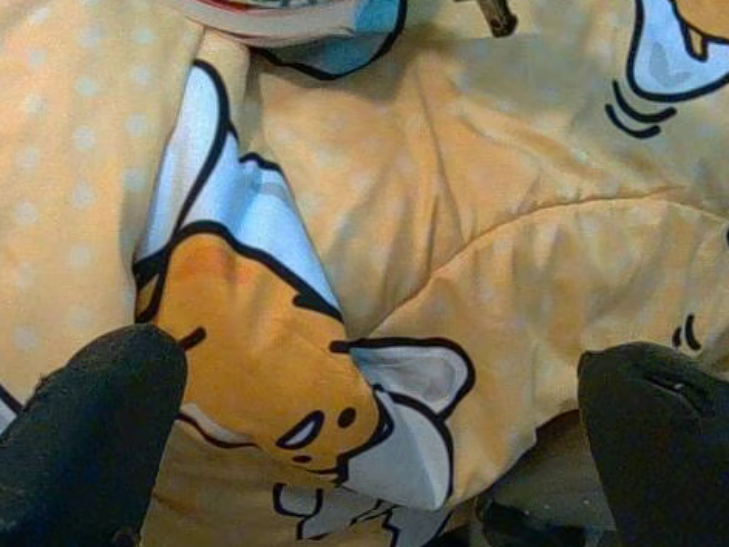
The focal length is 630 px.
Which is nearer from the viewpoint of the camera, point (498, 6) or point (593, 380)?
point (593, 380)

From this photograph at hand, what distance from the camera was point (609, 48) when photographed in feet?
1.360

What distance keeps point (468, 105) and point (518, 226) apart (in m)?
0.078

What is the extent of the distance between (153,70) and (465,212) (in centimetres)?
17.5

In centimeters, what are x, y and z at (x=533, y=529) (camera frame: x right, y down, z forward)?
(15.4, 23.4, 57.9)

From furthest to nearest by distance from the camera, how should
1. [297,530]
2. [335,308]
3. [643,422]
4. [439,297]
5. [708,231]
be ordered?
[297,530] > [708,231] > [439,297] > [335,308] > [643,422]

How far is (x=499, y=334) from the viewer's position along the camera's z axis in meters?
0.359

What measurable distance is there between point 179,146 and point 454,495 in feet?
0.815

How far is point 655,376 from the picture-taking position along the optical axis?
87 millimetres

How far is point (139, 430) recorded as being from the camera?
8.2 cm

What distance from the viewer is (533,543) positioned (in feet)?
1.907

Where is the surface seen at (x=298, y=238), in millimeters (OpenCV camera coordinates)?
(-32, -16, 306)

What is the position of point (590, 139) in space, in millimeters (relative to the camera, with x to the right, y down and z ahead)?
(130, -76, 383)

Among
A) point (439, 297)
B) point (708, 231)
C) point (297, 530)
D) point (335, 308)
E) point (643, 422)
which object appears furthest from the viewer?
point (297, 530)

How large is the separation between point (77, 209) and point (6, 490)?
24.6 centimetres

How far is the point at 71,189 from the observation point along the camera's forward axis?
0.281 meters

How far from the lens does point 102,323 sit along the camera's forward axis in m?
0.277

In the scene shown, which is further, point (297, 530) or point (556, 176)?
point (297, 530)

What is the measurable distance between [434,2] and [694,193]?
0.199 m

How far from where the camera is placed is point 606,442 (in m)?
0.094

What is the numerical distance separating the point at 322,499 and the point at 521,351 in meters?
0.188

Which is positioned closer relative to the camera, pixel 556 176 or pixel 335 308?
pixel 335 308

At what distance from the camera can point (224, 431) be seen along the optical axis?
31.3cm
